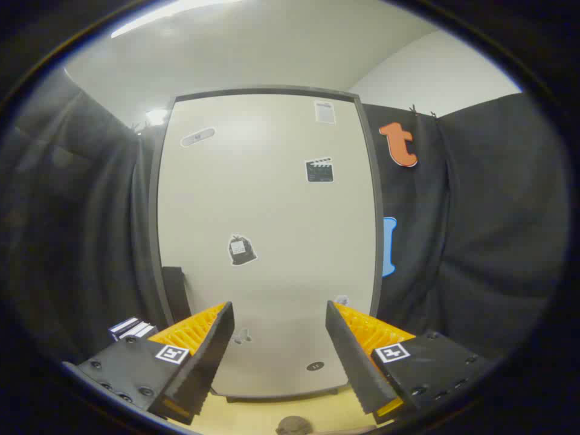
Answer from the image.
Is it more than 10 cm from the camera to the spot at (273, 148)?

yes

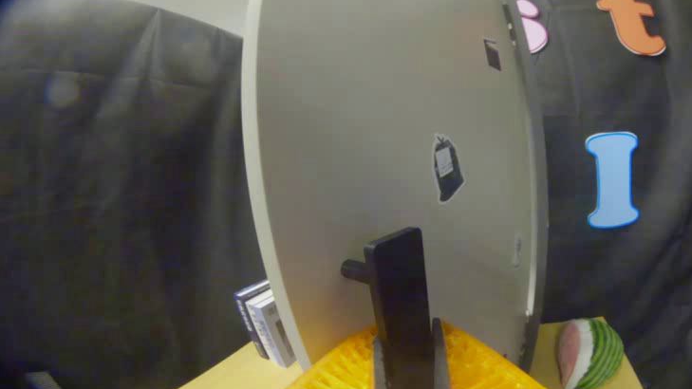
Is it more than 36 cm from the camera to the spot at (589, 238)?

yes

